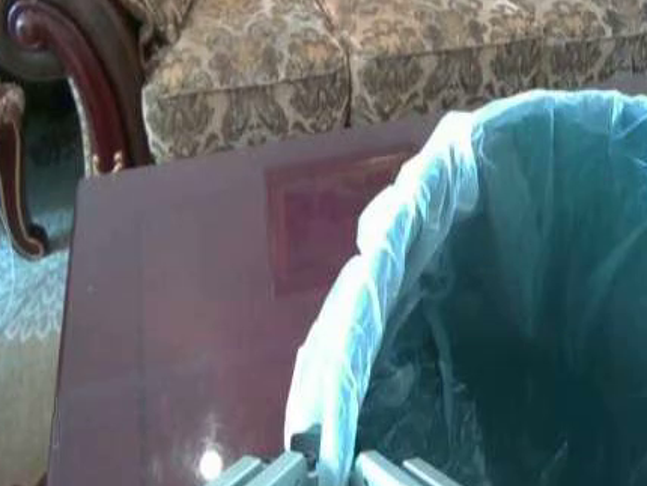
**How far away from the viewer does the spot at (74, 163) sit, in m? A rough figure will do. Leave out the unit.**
1.7

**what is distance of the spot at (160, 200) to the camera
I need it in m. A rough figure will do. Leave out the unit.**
0.8

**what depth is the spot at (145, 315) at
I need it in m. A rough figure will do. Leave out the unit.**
0.6

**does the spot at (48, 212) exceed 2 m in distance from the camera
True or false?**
false

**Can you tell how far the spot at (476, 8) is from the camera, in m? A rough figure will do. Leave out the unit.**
1.4

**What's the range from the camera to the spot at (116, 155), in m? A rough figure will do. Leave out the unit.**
1.2

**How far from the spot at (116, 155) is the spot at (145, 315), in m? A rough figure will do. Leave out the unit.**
0.7

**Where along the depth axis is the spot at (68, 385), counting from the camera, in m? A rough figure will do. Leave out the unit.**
0.6

